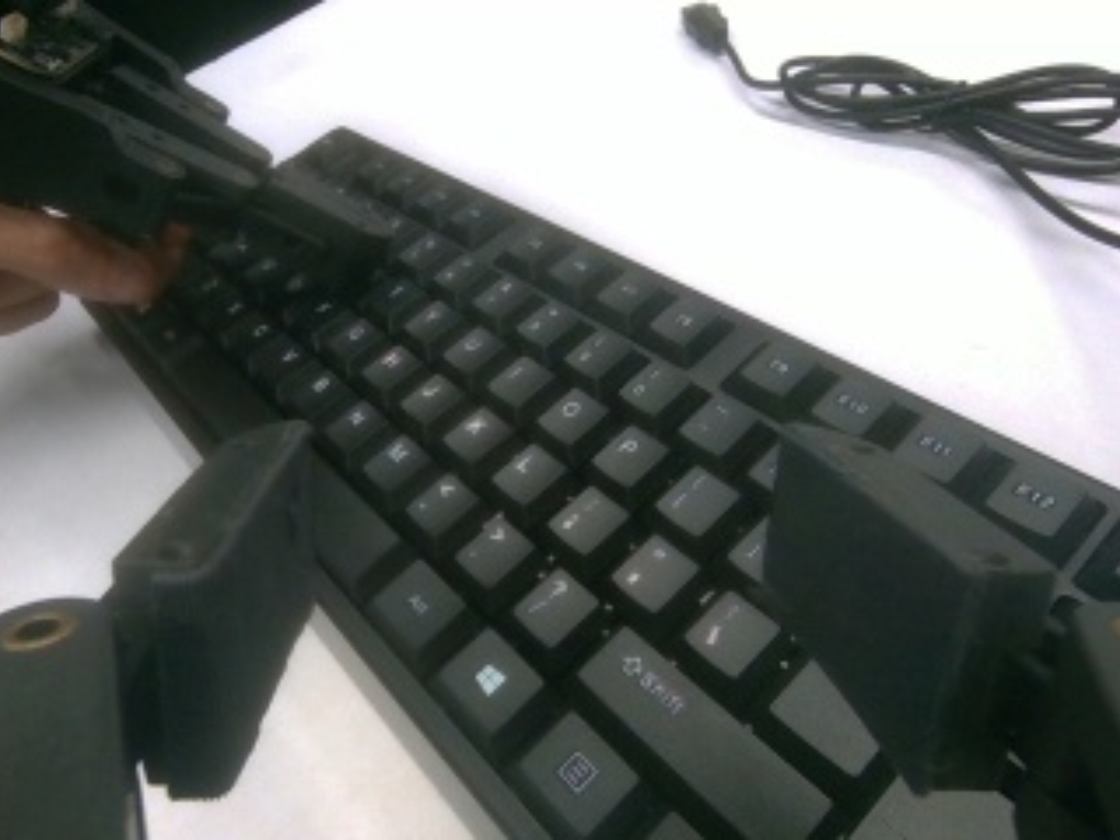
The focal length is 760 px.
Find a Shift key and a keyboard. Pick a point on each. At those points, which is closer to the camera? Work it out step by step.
Shift key: at (733, 778), depth ≈ 12.7 cm
Keyboard: at (547, 404), depth ≈ 19.3 cm
Depths: 12.7 < 19.3
Answer: Shift key
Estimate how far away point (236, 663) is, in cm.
7.1
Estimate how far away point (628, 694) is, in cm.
14.0
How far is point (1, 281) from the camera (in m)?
0.230
